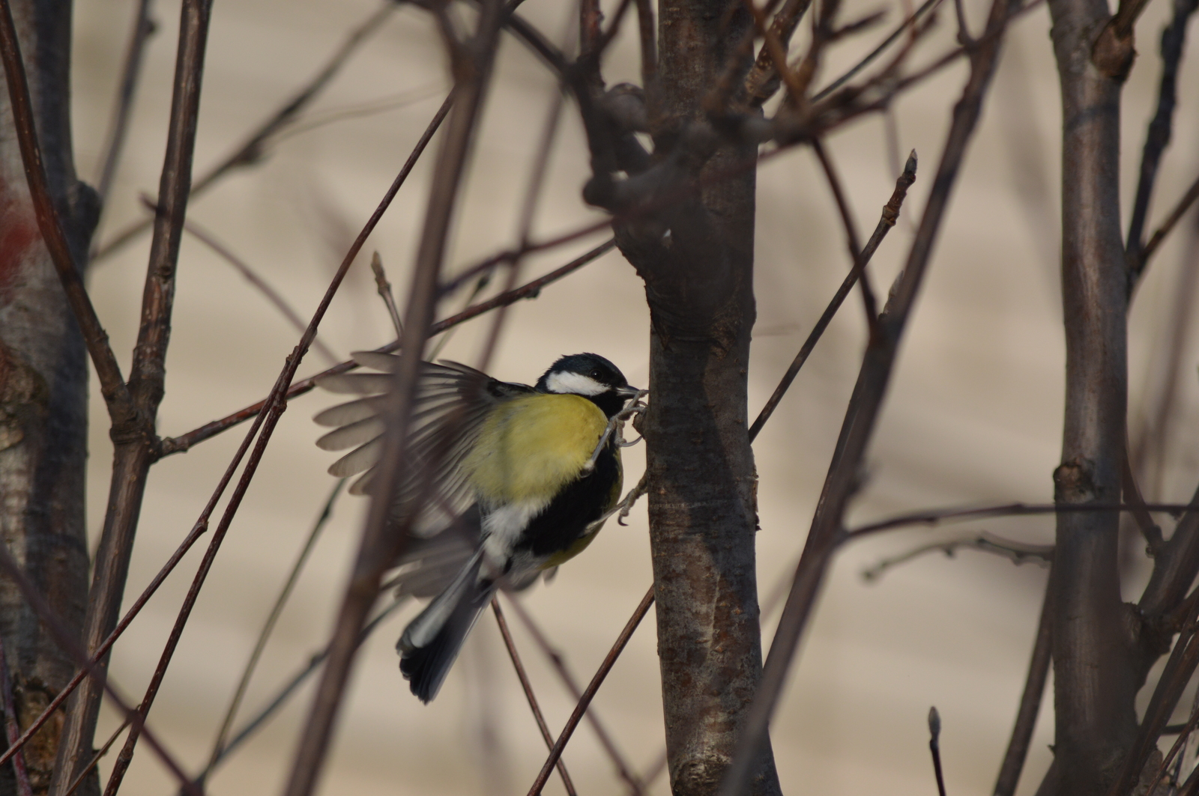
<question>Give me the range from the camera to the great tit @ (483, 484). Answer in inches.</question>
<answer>22.3in.</answer>
